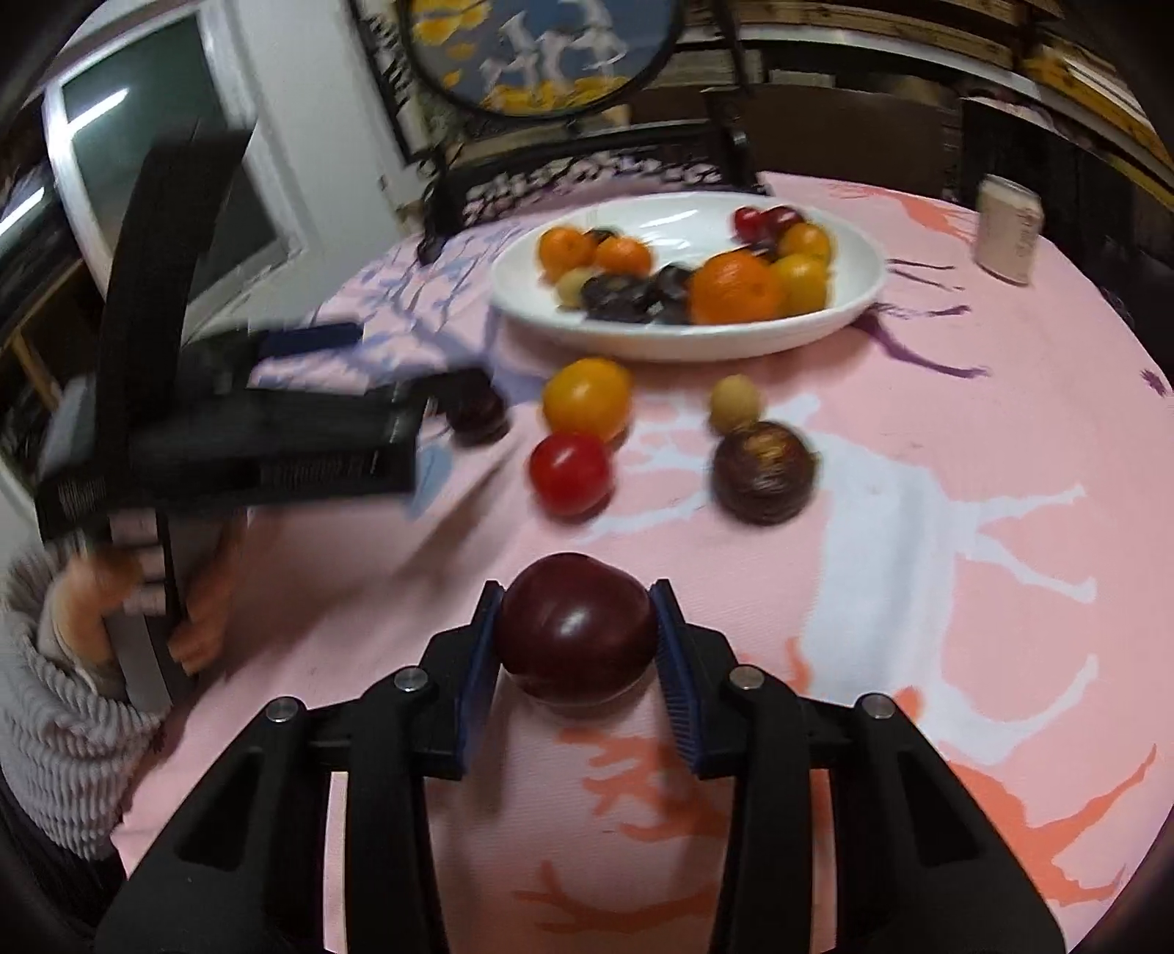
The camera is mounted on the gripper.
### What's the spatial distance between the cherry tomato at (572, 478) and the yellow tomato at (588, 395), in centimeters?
3.8 cm

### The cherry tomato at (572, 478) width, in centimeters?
2.9 cm

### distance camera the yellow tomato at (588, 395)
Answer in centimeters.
17.5 cm

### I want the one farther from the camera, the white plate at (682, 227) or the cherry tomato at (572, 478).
the white plate

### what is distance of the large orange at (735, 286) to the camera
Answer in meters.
0.176 m

